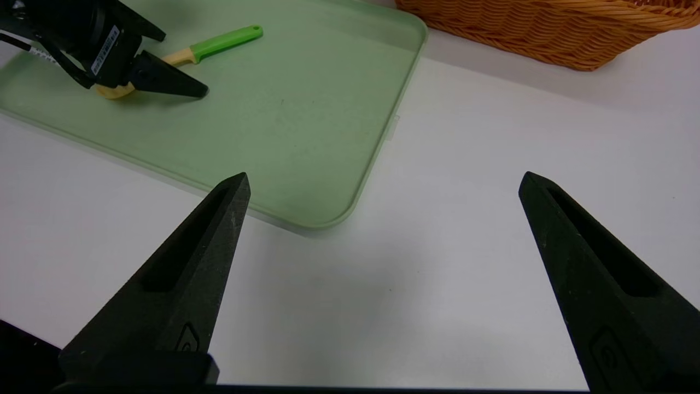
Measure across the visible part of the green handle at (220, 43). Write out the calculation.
True span ≈ 7.6 cm
Endpoints: (193, 54), (261, 27)
Apparent span = sqrt((261 - 193)^2 + (54 - 27)^2) = 73 px
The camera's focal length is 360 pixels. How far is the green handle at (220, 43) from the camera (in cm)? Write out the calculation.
Distance = focal length * true span / apparent span = 360 * 7.6 / 73 = 37.5 cm
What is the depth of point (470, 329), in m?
0.253
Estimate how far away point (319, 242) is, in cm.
28.2
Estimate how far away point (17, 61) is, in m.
0.364
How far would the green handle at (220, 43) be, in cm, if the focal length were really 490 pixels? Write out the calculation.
Distance = focal length * true span / apparent span = 490 * 7.6 / 73 = 51.0 cm
